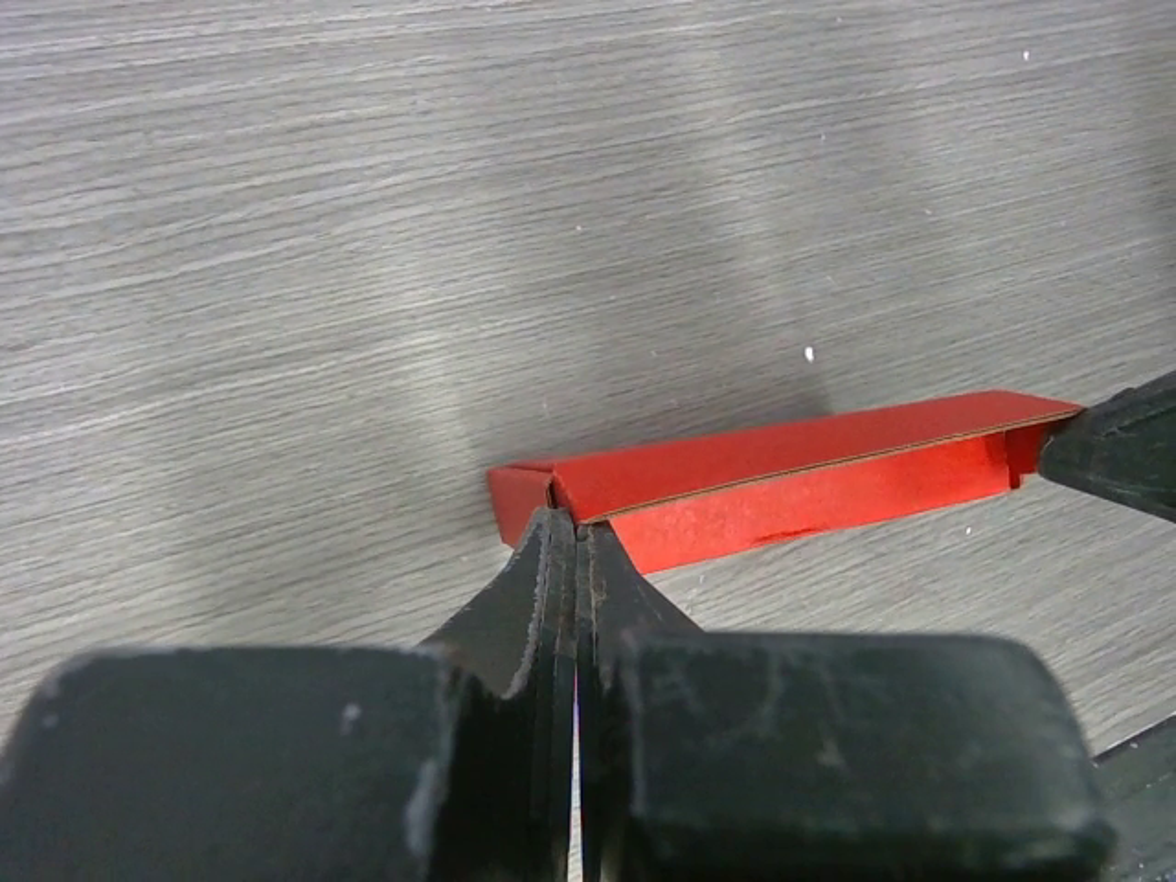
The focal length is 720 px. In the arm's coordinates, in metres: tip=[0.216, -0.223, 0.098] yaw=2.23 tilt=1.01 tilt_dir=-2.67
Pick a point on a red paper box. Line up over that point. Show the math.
Red paper box: at (794, 495)
Going straight down, the gripper lands at: (501, 529)
Offset right in the image ≈ 0.057 m
Offset up in the image ≈ 0.009 m
Image right, in the arm's axes = (cos(yaw), sin(yaw)) = (cos(2.23), sin(2.23)) = (-0.612, 0.790)
Image up, in the arm's axes = (-sin(yaw), cos(yaw)) = (-0.790, -0.612)
Move = offset right * image right + offset up * image up = 0.057 * (-0.612, 0.790) + 0.009 * (-0.790, -0.612) = (-0.042, 0.040) m
Target = tip + move = (0.216, -0.223) + (-0.042, 0.040) = (0.174, -0.183) m
Length of the move = sqrt((-0.042)^2 + 0.040^2) = 0.058 m
Lined up before moving (within 0.02 m)? 0.058 >= 0.02, so no
